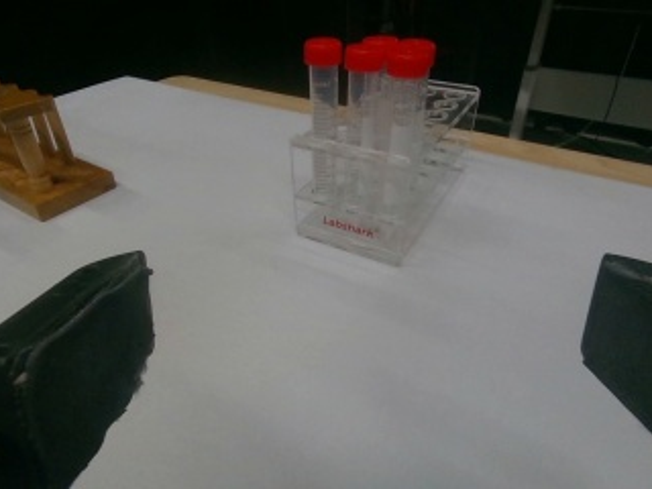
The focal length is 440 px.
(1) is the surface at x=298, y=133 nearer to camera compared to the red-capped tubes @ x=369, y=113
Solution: No
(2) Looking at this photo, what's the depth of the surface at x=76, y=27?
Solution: 117.6 centimetres
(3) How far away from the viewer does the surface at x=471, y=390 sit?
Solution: 21.1 centimetres
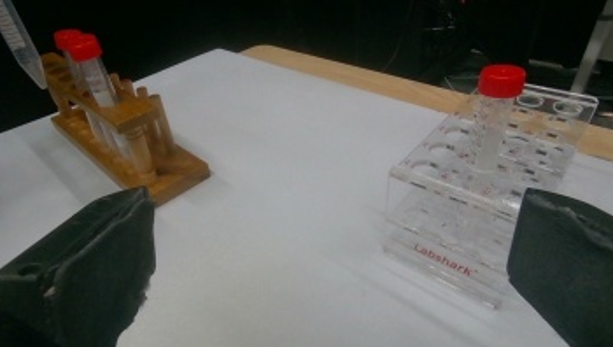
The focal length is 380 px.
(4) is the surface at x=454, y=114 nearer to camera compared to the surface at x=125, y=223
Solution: No
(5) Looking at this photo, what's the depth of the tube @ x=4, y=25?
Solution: 27.6 centimetres
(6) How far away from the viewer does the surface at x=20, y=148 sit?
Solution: 42.5 centimetres
